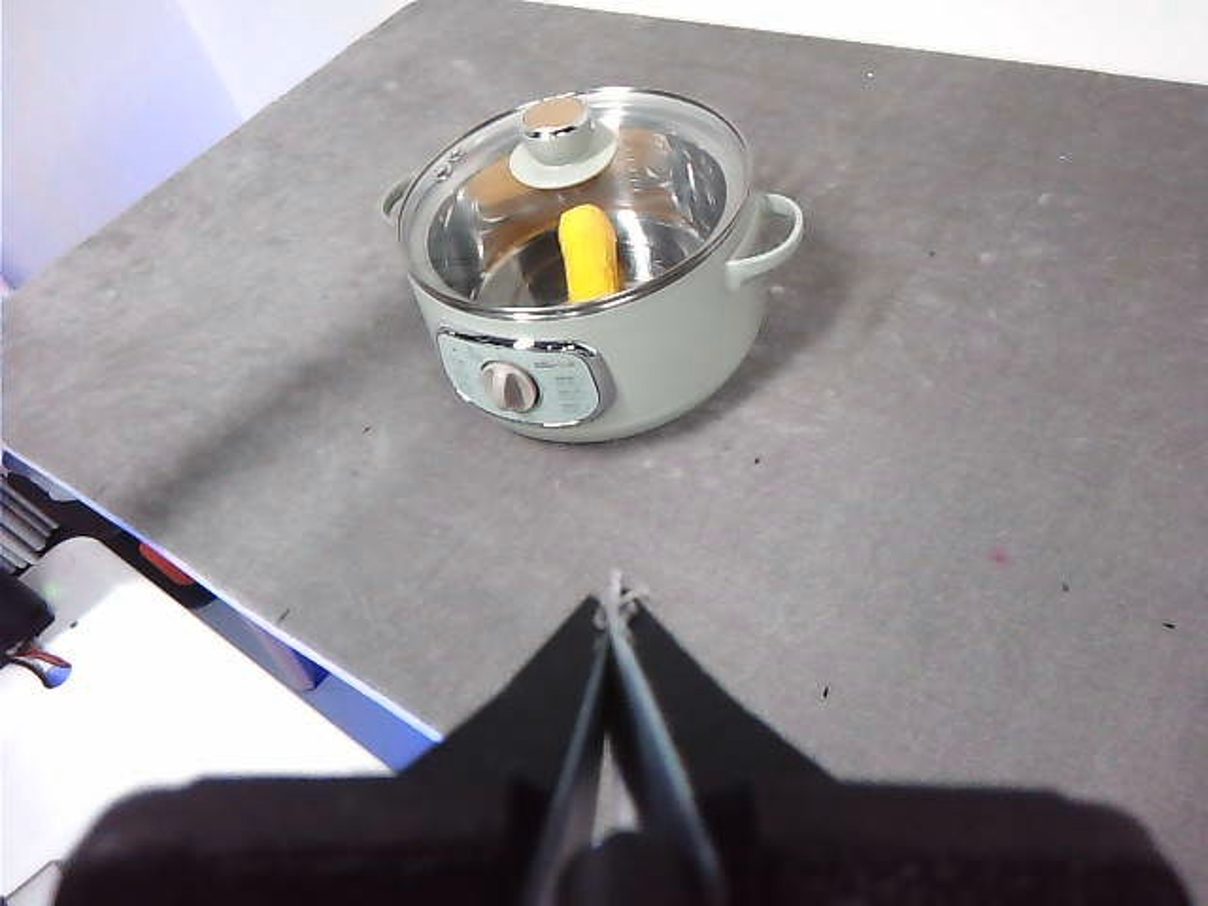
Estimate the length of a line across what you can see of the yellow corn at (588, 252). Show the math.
Real size ≈ 3.8 cm
Opposite edges: (563, 256), (615, 248)
Size in the image = √((615 - 563)² + (256 - 248)²) = 53 px
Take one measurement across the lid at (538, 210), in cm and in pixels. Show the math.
Real size ≈ 23.0 cm
Opposite edges: (401, 236), (748, 171)
Size in the image = √((748 - 401)² + (236 - 171)²) = 353 px
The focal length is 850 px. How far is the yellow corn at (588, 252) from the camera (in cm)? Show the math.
Depth = focal length · real size / size in the image = 850 · 3.8 / 53 = 60.9 cm
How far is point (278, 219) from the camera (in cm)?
84.6
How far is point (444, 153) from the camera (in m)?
0.59
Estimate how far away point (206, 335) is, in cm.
75.2
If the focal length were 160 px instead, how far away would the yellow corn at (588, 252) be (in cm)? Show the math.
Depth = focal length · real size / size in the image = 160 · 3.8 / 53 = 11.5 cm
